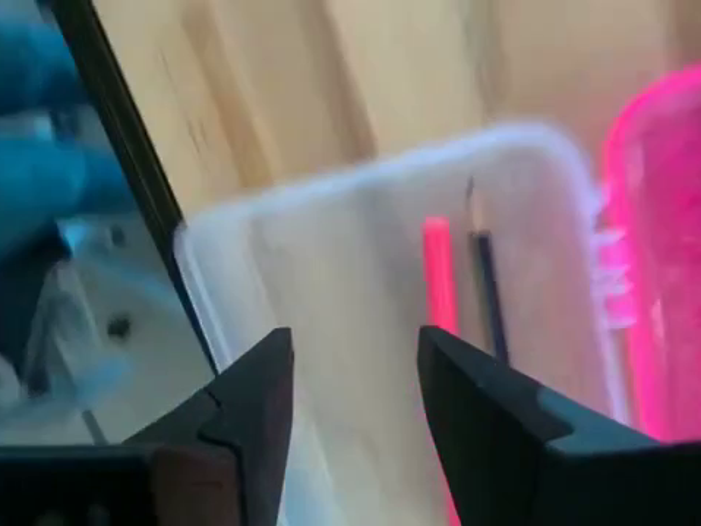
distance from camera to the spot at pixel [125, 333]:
136 centimetres
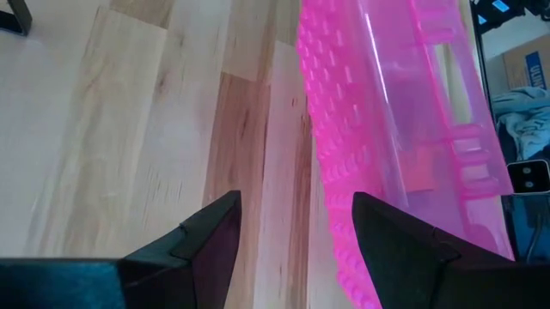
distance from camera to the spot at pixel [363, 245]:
10 centimetres
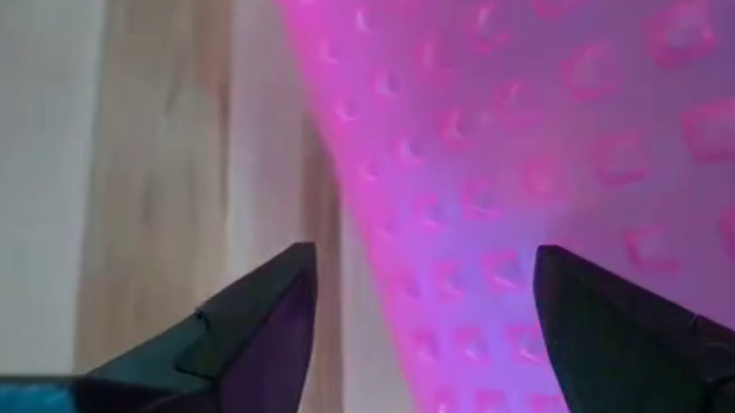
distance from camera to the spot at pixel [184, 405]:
5 centimetres
